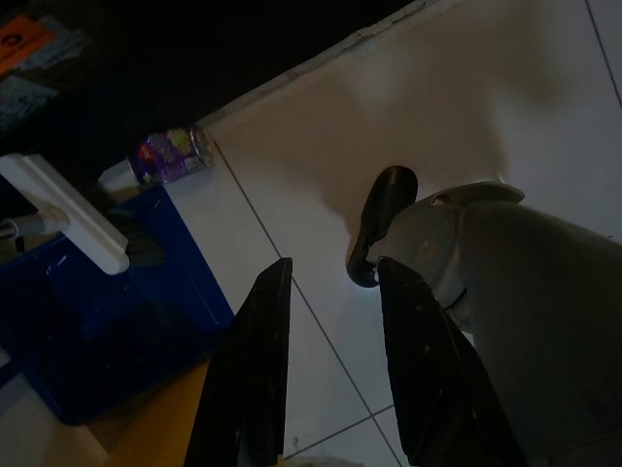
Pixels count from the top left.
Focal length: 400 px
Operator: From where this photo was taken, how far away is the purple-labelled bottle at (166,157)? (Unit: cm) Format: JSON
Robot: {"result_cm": 52.7}
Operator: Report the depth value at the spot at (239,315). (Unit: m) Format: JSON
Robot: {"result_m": 0.084}
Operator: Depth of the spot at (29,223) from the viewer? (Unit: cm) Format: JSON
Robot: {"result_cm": 43.7}
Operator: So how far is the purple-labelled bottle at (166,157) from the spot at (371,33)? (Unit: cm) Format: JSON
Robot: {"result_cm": 33.4}
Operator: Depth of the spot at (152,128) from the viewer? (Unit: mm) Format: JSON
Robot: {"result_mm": 565}
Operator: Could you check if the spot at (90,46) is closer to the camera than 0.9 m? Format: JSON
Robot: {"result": true}
